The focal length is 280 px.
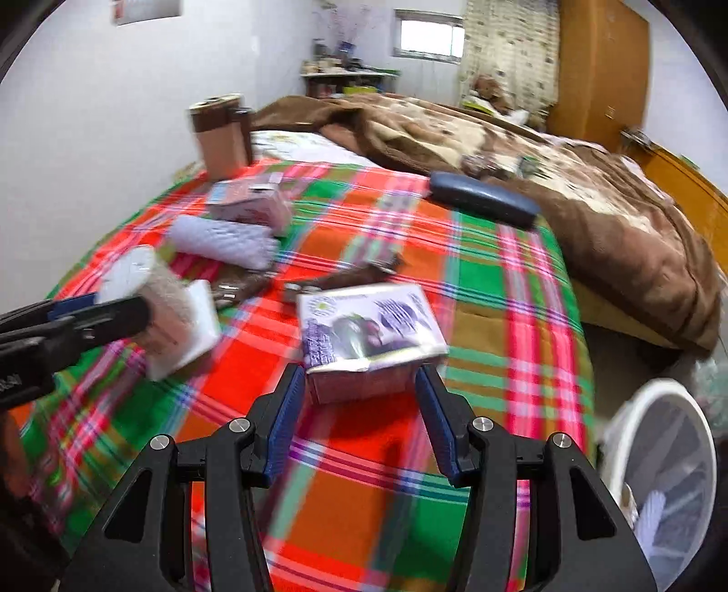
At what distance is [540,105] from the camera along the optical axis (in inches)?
62.78

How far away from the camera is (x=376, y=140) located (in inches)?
24.97

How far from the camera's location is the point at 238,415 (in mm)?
139

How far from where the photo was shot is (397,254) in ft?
0.801

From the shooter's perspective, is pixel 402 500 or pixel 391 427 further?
pixel 391 427

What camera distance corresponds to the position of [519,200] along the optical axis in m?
0.296

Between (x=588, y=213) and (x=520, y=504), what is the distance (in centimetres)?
64.8

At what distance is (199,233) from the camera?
213 millimetres

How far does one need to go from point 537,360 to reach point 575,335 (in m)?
0.058

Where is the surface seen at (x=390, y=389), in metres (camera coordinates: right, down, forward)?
(0.018, 0.045, 0.139)

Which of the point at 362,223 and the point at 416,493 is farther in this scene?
the point at 362,223

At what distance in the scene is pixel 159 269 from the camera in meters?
0.116

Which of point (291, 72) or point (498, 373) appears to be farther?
point (291, 72)

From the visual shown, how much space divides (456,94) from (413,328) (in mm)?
2701

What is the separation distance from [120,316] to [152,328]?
0.097ft

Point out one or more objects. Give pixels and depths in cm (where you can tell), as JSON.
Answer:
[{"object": "small purple-printed drink carton", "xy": [371, 335], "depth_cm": 13.0}, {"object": "white round waste bin", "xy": [660, 456]}]

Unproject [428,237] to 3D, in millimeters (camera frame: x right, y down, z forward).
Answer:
(71, -64, 266)

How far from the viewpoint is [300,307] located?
140 mm
